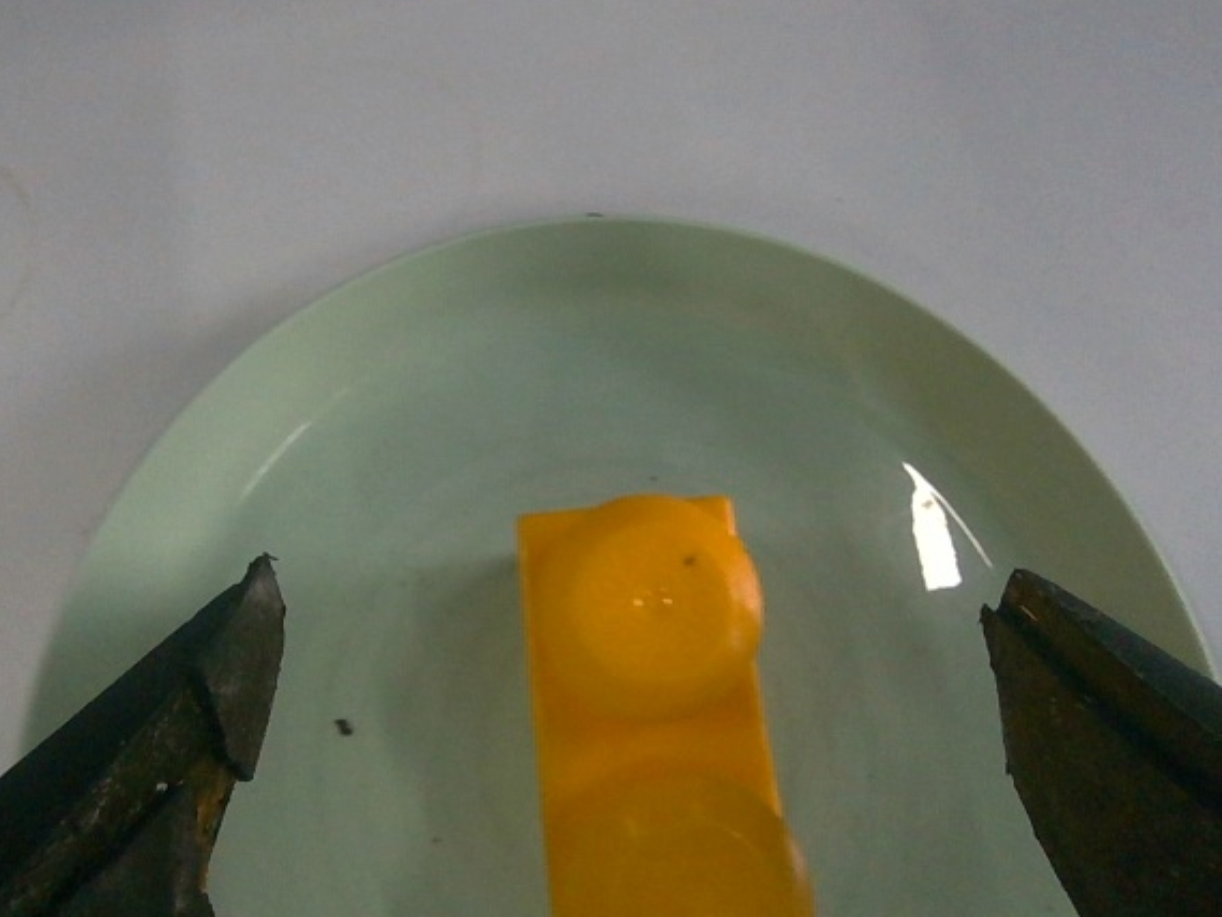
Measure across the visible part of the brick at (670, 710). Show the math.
Actual size ≈ 2.9 cm
Edge pixels: (532, 724), (761, 702)
Size in pixels = √((761 − 532)² + (724 − 702)²) = 230 px
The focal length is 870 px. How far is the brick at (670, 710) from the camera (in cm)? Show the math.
Depth = focal length × actual size ÷ size in pixels = 870 × 2.9 ÷ 230 = 11.0 cm
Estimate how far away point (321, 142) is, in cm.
19.1
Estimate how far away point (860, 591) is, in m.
0.150
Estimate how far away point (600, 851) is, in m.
0.096
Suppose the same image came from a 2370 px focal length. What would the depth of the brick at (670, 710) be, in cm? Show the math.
Depth = focal length × actual size ÷ size in pixels = 2370 × 2.9 ÷ 230 = 29.9 cm
